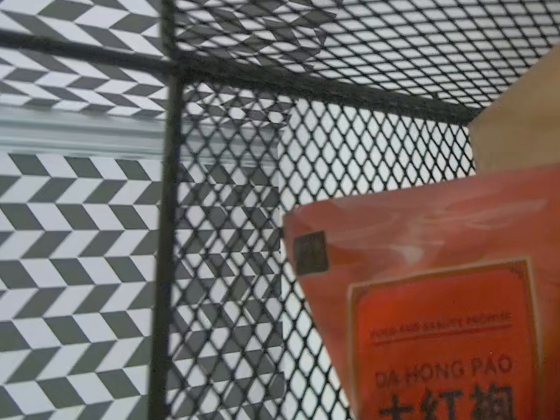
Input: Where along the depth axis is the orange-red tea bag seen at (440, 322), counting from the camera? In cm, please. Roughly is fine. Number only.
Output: 8
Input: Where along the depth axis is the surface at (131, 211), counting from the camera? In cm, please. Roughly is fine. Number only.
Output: 54
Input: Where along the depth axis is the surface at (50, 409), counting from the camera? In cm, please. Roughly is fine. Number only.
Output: 51
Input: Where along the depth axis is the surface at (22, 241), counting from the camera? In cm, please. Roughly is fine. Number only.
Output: 52
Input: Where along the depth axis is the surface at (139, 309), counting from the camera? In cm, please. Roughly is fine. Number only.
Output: 53
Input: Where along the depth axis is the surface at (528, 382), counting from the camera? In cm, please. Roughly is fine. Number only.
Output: 7
